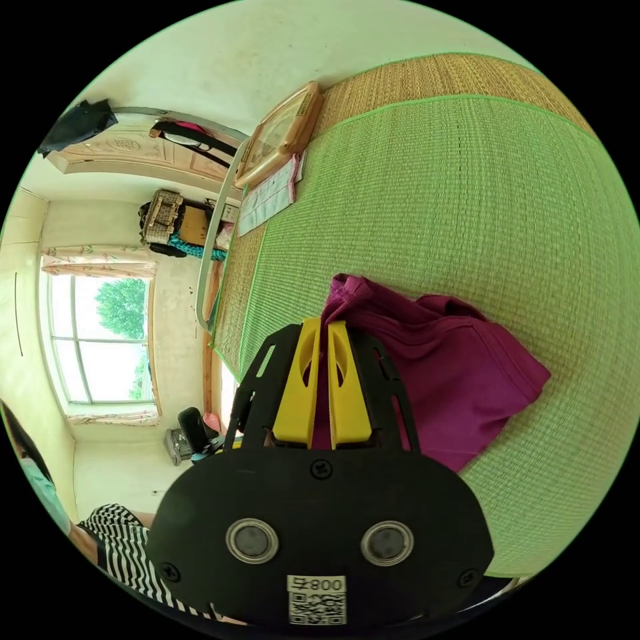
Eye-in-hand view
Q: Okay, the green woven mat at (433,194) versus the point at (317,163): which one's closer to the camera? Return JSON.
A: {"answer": "green woven mat at (433,194)"}
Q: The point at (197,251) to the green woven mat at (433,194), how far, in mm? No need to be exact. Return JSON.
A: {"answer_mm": 2311}
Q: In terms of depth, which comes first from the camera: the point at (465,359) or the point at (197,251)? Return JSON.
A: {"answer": "point at (465,359)"}
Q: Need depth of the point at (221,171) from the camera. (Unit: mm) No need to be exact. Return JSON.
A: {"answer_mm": 1021}
